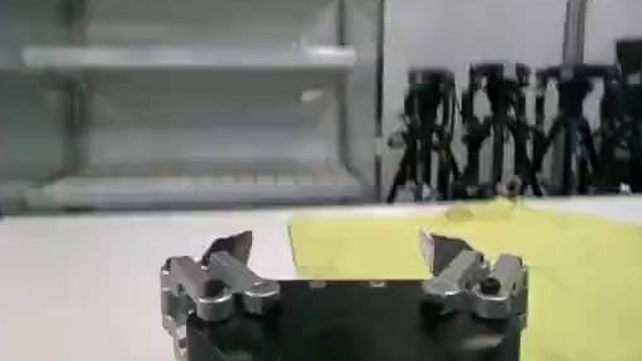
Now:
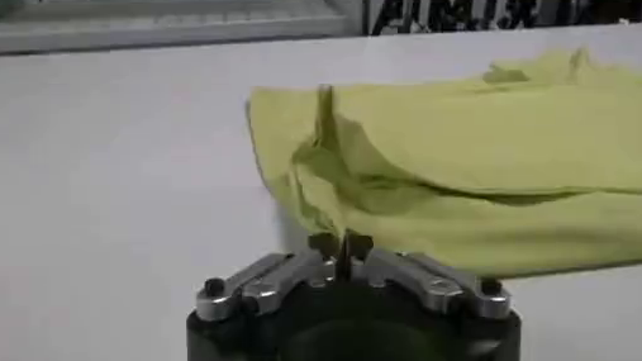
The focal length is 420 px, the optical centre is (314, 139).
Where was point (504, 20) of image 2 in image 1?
[512, 184]
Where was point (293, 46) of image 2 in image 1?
[309, 212]
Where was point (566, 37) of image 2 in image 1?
[549, 208]
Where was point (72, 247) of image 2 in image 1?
out of view
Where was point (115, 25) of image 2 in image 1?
[163, 185]
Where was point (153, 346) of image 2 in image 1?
out of view
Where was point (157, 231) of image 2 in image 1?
out of view
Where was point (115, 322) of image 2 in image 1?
out of view
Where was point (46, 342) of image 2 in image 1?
out of view
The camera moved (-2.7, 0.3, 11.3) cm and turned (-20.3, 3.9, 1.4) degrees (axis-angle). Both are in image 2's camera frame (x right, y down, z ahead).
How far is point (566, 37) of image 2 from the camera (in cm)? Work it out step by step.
Same point in image 1: (549, 208)
Lens distortion: small
Corrected for the turn = (549, 208) rotated by (20.3, -3.9, -1.4) degrees = (514, 52)
Parallax in x = 514 - 566 = -52 px
Pixels from centre = 514 - 314 = 200 px
Depth = (focal length × move right - pixels from centre × move ahead) / parallax = (420 × (-2.7) - 200 × 11.3) / (-52) = (-1134 - 2260) / (-52) = -3394 / (-52) = 65.3 cm
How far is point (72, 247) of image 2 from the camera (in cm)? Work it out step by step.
Same point in image 1: out of view, so can't triangulate
Depth ≈ 23.2 cm
